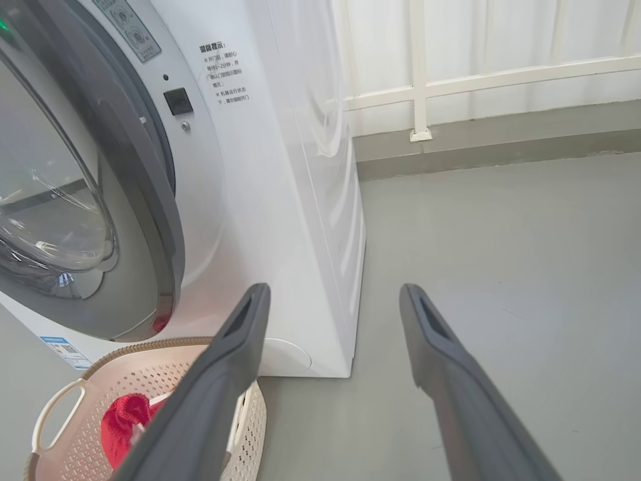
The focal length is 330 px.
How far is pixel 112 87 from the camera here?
19.9 centimetres

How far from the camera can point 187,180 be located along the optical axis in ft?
1.12

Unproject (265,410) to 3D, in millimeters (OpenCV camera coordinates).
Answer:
(-79, 251, 479)

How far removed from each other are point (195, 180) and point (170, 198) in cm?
9.8

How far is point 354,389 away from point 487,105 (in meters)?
0.97

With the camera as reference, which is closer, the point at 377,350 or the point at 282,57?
the point at 282,57

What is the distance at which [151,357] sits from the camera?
498mm

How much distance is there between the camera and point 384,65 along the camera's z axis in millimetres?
927

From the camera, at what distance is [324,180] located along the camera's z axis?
1.357ft

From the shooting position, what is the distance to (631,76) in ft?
2.99

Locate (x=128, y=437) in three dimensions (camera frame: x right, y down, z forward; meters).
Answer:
(-0.221, 0.229, 0.373)

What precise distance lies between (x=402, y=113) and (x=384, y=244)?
48.8cm

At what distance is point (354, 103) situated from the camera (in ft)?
3.16

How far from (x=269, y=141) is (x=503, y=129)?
0.94m

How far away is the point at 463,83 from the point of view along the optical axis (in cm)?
92.7

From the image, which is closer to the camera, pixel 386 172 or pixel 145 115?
pixel 145 115

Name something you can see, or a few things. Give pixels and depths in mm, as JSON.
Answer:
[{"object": "low grey kerb", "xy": [565, 134], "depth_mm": 871}, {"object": "white railing", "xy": [565, 71], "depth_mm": 881}, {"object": "raised grey kerb", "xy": [531, 143], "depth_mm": 886}]

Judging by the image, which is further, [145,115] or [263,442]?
[263,442]
